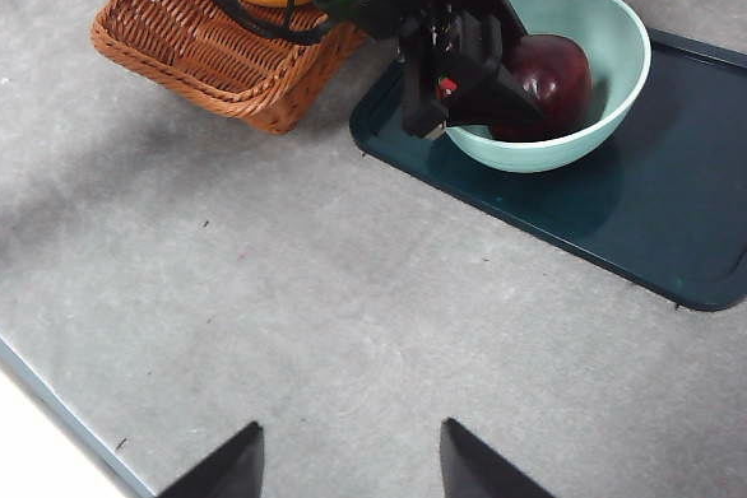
Q1. How far is the glossy dark maroon plum from the end effector fingertips?
A1. 27.0 centimetres.

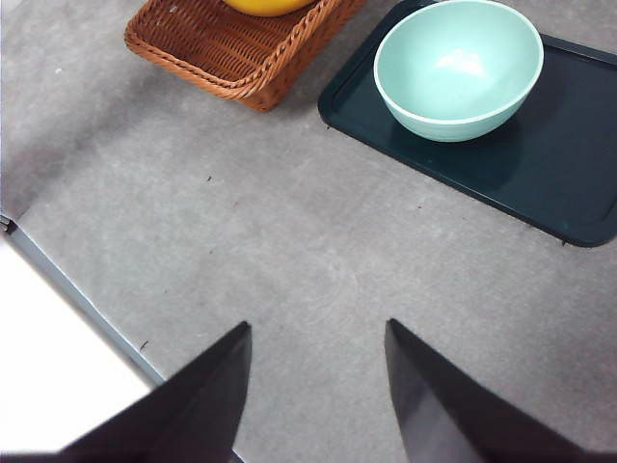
Q2. How far is the tray at (545, 168) from the end effector fingertips?
A2. 28.0 centimetres.

